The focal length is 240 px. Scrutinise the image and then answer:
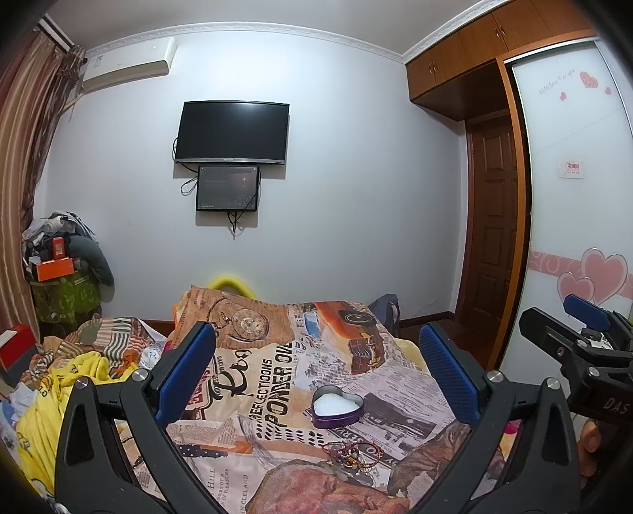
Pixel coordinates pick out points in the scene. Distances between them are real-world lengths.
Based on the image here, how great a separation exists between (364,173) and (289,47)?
1207 mm

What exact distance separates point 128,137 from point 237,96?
0.83 m

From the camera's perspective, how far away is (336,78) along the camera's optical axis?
152.1 centimetres

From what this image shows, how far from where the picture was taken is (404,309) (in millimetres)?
2011

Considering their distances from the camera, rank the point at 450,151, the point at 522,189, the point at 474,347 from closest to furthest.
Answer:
the point at 522,189
the point at 474,347
the point at 450,151

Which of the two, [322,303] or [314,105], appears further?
[314,105]

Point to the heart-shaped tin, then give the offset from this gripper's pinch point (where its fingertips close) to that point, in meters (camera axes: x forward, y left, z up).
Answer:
(337, 407), offset (0.260, -0.039, -0.253)

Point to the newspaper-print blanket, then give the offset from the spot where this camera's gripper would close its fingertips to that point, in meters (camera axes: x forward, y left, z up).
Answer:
(277, 372), offset (0.375, 0.090, -0.234)

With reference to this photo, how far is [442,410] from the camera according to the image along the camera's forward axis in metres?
0.37

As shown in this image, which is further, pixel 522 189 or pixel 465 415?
pixel 522 189

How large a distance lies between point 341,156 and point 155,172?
1297 mm

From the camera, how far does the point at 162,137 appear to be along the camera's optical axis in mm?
1254

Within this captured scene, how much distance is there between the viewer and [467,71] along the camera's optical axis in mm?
1039

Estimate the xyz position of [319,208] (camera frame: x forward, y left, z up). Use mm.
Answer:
(1647, -15, 319)

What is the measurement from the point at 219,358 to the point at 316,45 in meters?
2.16

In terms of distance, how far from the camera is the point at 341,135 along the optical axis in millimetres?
1608

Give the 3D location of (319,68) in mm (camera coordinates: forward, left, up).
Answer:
(1471, -14, 1428)

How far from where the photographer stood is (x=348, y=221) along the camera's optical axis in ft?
5.65

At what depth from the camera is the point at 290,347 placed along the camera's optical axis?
60.5 centimetres
